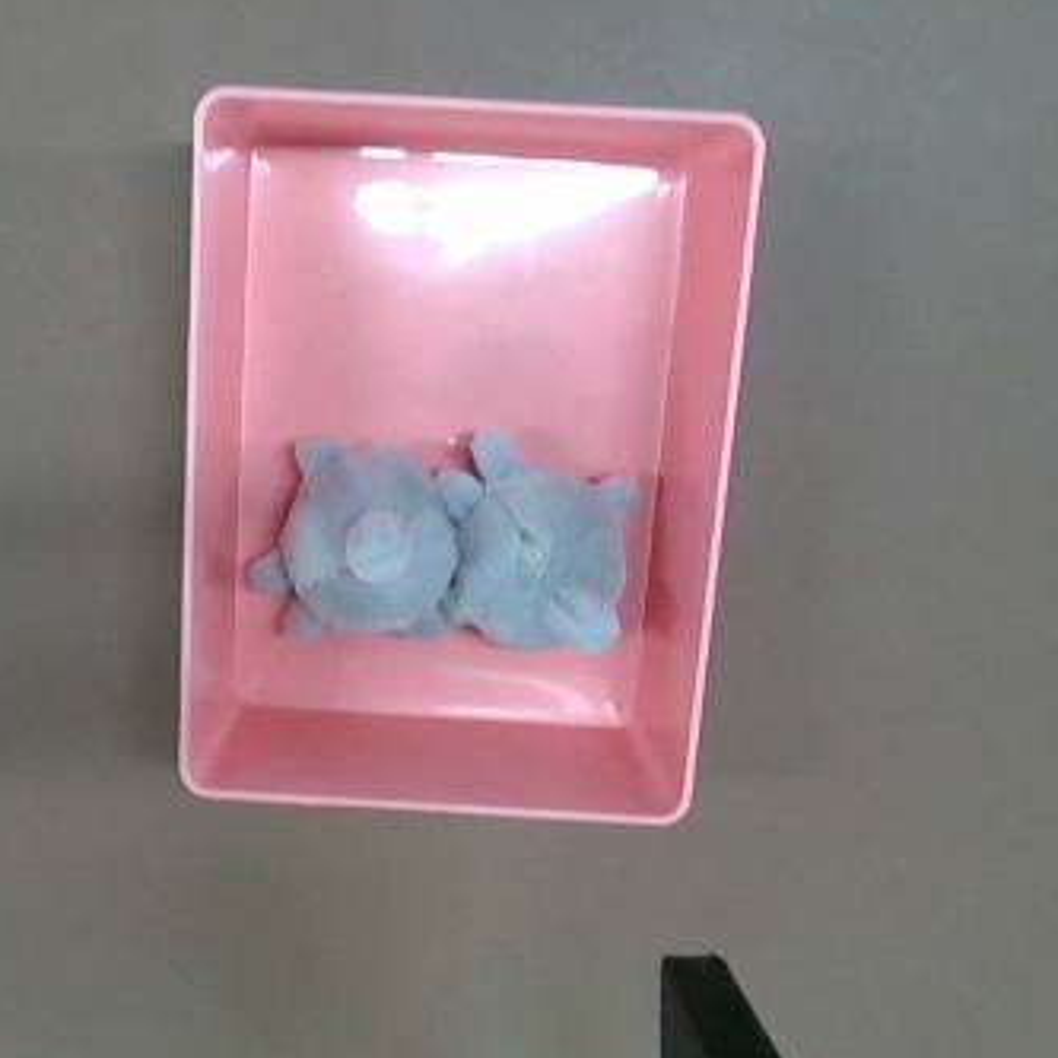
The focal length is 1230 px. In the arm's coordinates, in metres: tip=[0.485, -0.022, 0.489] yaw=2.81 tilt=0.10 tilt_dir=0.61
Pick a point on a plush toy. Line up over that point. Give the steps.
Plush toy: at (538, 529)
Where the gripper would land: (400, 475)
Offset right in the image: about 0.066 m
Offset up in the image: about -0.023 m
Image right, in the arm's axes = (cos(yaw), sin(yaw)) = (cos(2.81), sin(2.81)) = (-0.946, 0.326)
Image up, in the arm's axes = (-sin(yaw), cos(yaw)) = (-0.326, -0.946)
Move = offset right * image right + offset up * image up = 0.066 * (-0.946, 0.326) + (-0.023) * (-0.326, -0.946) = (-0.055, 0.043) m
Goal = tip + move = (0.485, -0.022) + (-0.055, 0.043) = (0.430, 0.021) m
Length of the move = sqrt((-0.055)^2 + 0.043^2) = 0.070 m
Lined up before moving (within 0.02 m)? 0.070 >= 0.02, so no
